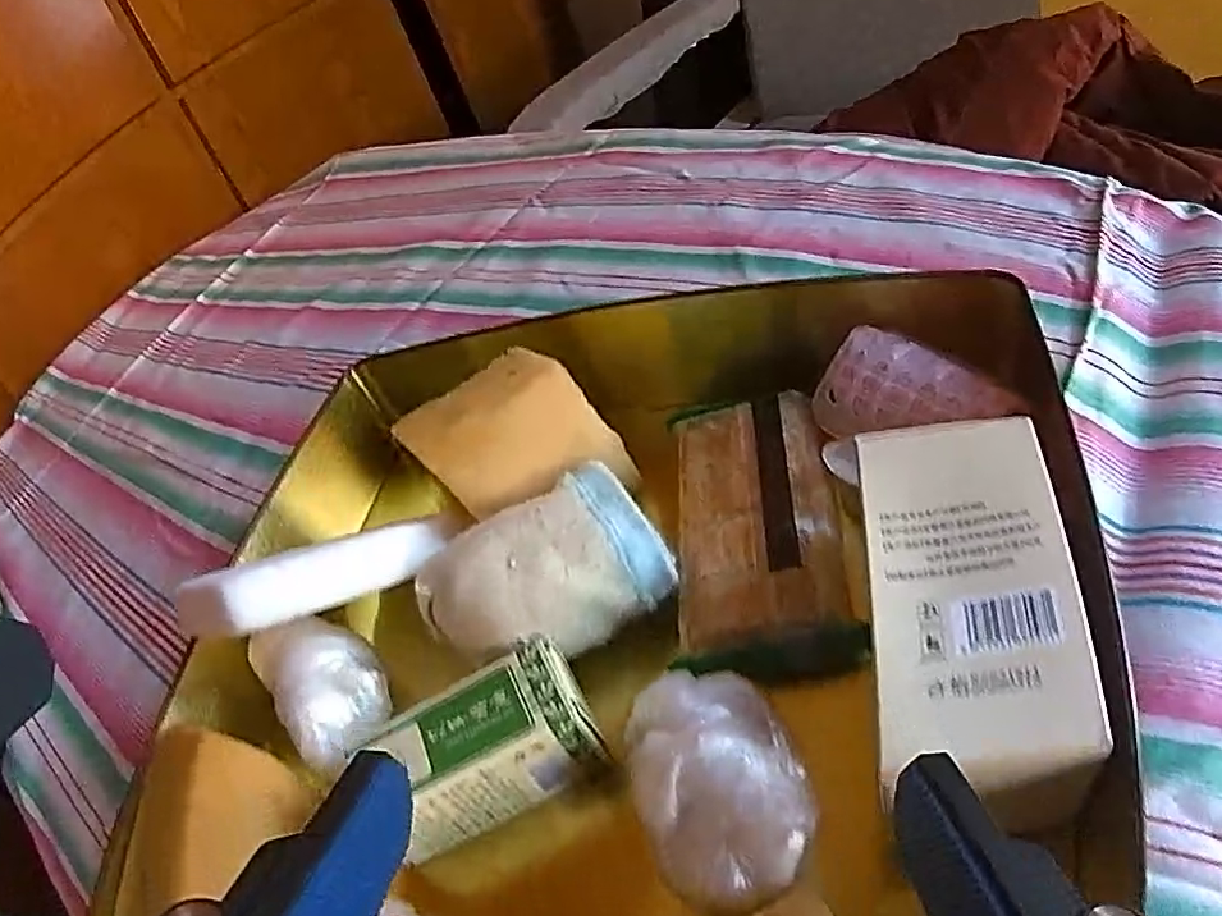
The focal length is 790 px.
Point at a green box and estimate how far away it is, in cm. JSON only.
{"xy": [502, 749], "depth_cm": 19.8}
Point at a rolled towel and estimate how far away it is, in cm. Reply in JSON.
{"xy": [547, 563], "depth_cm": 22.5}
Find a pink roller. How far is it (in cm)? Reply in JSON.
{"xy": [898, 384], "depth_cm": 23.7}
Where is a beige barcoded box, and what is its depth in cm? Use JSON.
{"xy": [982, 589], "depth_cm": 16.5}
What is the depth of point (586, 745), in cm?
20.9
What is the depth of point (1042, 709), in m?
0.145
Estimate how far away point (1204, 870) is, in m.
0.153
